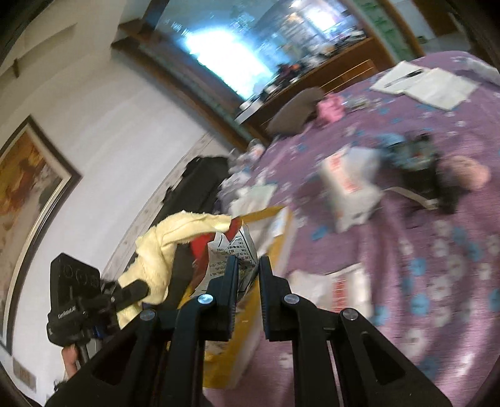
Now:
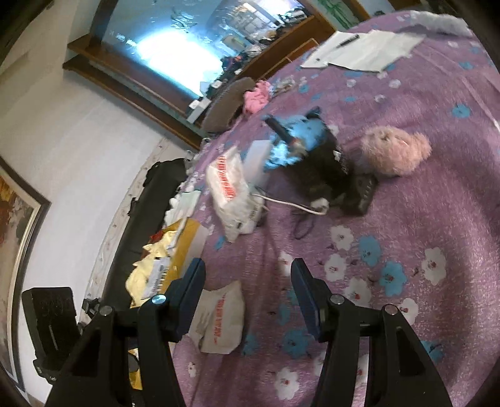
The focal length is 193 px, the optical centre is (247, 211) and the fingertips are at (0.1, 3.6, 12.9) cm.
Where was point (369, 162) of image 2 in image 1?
[455, 179]
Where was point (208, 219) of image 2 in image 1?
[295, 211]
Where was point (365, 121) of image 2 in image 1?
[445, 149]
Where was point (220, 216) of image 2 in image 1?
[337, 206]
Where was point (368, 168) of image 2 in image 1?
[454, 183]
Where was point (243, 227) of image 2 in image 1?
[359, 218]
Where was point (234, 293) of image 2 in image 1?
[358, 275]
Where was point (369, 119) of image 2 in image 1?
[448, 148]
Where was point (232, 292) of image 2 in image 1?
[355, 275]
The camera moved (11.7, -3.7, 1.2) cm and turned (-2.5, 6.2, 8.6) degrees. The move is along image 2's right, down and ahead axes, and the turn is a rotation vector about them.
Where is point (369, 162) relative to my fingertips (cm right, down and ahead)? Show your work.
Same point in image 1: (455, 179)
Lens distortion: too large to triangulate
Estimated depth ≈ 11.6 cm
Right of the camera ≈ 8.8 cm
Down from the camera ≈ -3.5 cm
Offset = (right, down, depth) − fingertips = (8.8, -3.5, 11.6) − (0.1, 3.6, 12.9) = (8.7, -7.1, -1.3) cm
Between the fingers? no
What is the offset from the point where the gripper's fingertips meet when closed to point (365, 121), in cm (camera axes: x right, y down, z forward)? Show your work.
Same point in image 1: (445, 149)
Lens distortion: too large to triangulate
Estimated depth ≈ 15.8 cm
Right of the camera ≈ 12.3 cm
Down from the camera ≈ -9.5 cm
Offset = (right, down, depth) − fingertips = (12.3, -9.5, 15.8) − (0.1, 3.6, 12.9) = (12.2, -13.1, 2.9) cm
Between the fingers? no
